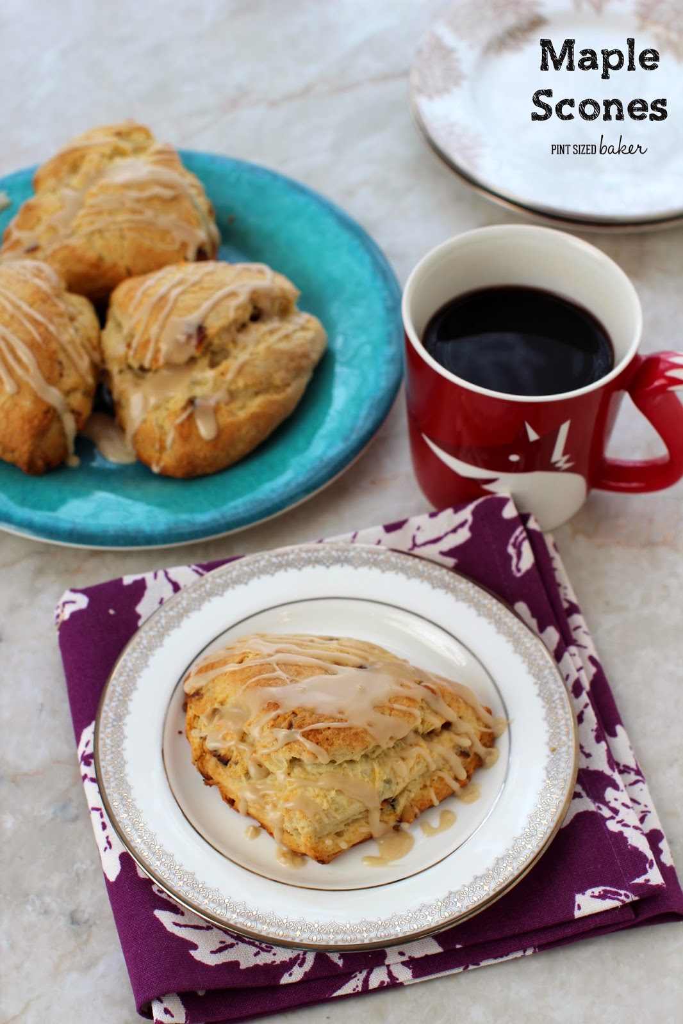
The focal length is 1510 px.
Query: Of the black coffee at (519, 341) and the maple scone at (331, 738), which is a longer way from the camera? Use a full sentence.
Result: Comparing the black coffee at (519, 341) with the maple scone at (331, 738), the object at greater depth is the black coffee.
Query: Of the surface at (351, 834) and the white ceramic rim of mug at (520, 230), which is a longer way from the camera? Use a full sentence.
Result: Comparing the surface at (351, 834) with the white ceramic rim of mug at (520, 230), the object at greater depth is the white ceramic rim of mug at (520, 230).
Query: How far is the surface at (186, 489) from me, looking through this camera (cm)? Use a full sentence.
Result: Along the camera's viewing axis, the surface at (186, 489) is 60.8cm out.
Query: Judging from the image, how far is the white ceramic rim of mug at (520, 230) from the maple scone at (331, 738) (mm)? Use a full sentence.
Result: The distance of the white ceramic rim of mug at (520, 230) from the maple scone at (331, 738) is about 215mm.
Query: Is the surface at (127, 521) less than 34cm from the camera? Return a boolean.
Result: False
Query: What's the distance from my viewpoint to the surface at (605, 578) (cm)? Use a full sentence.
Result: Looking through the camera, the surface at (605, 578) is about 60.2cm away.
